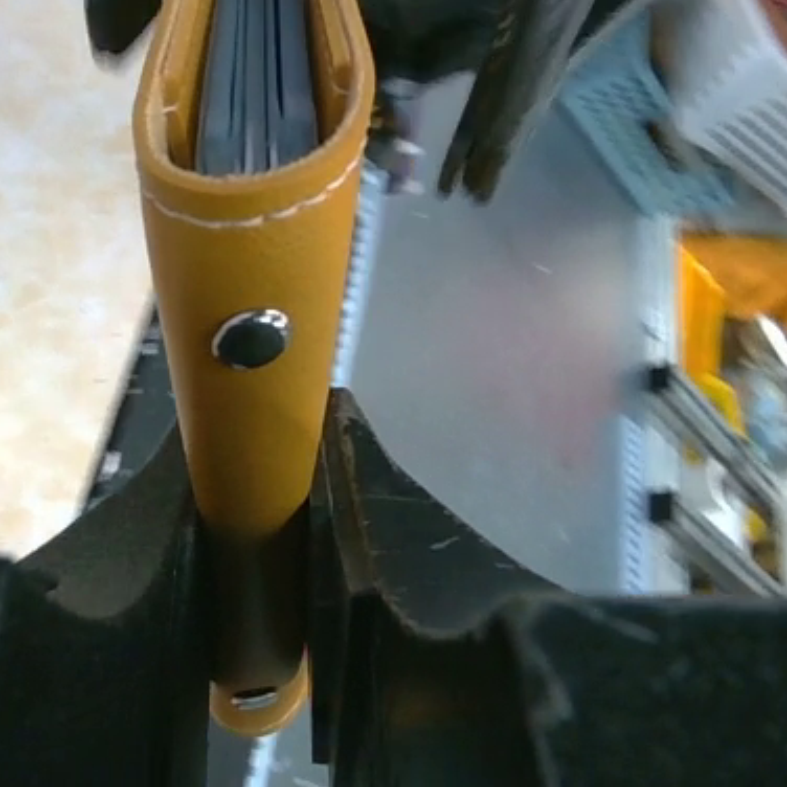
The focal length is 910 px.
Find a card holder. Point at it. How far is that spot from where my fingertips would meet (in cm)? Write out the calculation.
Where the fingertips would meet: at (274, 411), depth: about 14.9 cm
Card holder: at (250, 183), depth: about 6.7 cm
Ahead = object depth - fingertip depth = 6.7 - 14.9 = -8.2 cm
Right of the fingertips: about -0.2 cm
Down from the fingertips: about -2.7 cm
Total distance = sqrt(ahead^2 + right^2 + down^2) = sqrt((-8.2)^2 + (-0.2)^2 + (-2.7)^2) = 8.6 cm
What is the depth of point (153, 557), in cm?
8.4
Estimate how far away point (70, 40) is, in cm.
42.7
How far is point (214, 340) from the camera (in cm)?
7.7
